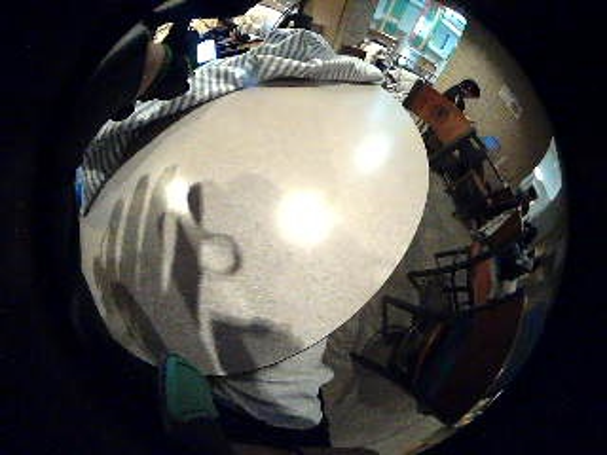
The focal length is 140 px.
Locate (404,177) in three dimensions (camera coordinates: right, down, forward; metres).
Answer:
(0.082, -0.036, 0.104)

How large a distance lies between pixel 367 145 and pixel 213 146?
0.126 meters

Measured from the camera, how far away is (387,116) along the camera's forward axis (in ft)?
0.518

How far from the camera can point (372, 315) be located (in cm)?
74.1

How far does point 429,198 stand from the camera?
1236 millimetres

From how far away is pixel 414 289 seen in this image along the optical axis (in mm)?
836

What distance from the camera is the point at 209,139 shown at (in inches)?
3.53

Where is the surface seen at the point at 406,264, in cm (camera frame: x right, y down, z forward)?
(73.5, 33.8, 90.4)

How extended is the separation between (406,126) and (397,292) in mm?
1033

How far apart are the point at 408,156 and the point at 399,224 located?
90mm

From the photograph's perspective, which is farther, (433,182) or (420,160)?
(433,182)

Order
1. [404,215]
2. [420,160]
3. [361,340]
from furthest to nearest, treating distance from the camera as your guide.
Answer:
1. [361,340]
2. [420,160]
3. [404,215]

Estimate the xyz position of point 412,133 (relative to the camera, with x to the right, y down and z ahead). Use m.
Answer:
(0.144, -0.118, 0.149)

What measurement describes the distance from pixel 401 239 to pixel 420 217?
0.101 ft

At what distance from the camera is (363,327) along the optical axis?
0.706 m

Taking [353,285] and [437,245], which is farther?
[437,245]

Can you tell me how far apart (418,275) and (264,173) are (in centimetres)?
115.8

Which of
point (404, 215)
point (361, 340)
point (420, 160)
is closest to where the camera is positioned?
point (404, 215)

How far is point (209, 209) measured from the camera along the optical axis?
0.067m

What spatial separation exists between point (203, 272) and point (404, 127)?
0.843 ft

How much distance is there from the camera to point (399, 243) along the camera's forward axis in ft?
0.251

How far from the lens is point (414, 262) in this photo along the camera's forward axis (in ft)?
3.010

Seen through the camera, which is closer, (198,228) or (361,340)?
(198,228)
